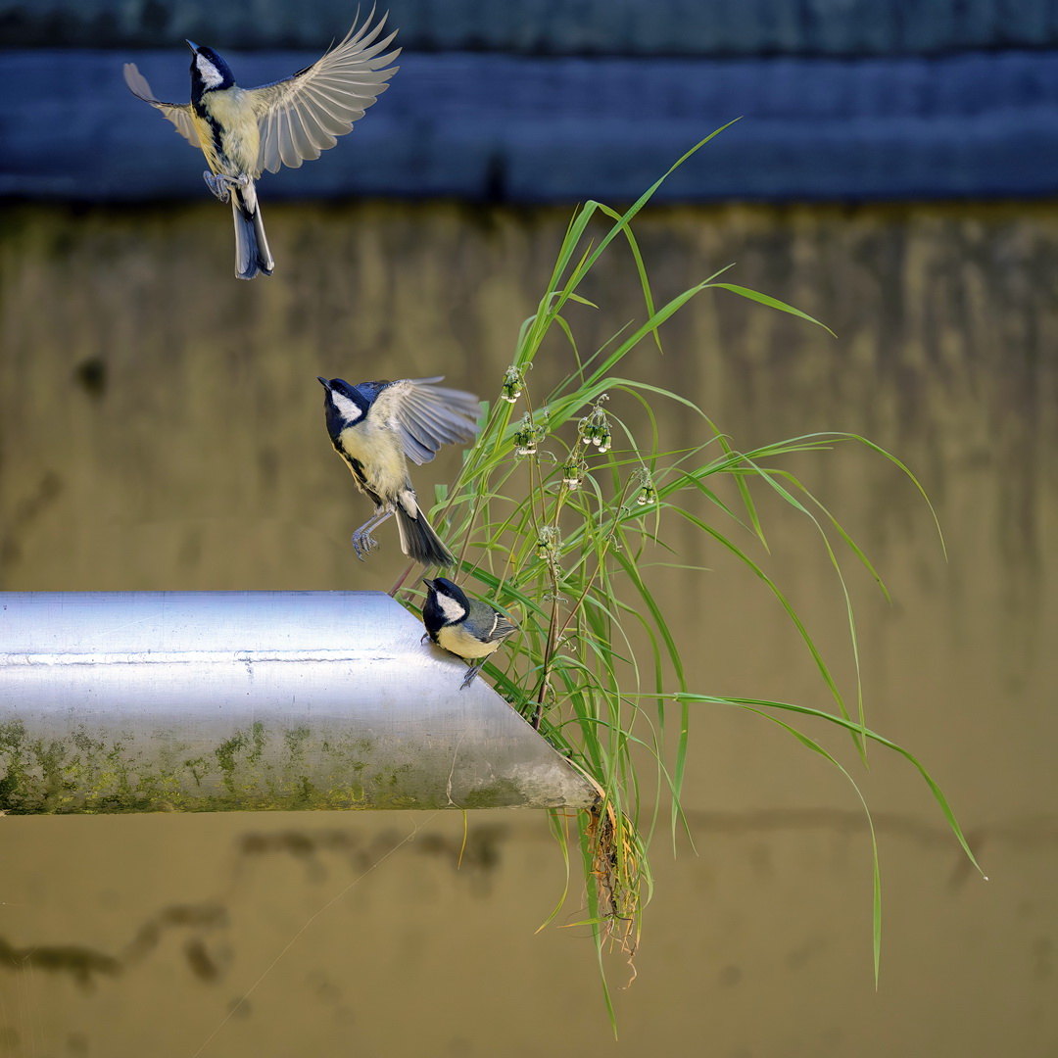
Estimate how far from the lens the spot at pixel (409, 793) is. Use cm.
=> 78.4 cm
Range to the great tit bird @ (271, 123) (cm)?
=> 85.6 cm
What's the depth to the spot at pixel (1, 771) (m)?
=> 0.760 m
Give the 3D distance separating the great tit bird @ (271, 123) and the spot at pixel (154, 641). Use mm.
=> 281 mm
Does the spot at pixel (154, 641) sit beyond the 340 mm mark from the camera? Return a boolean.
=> true
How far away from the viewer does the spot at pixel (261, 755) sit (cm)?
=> 76.6 cm
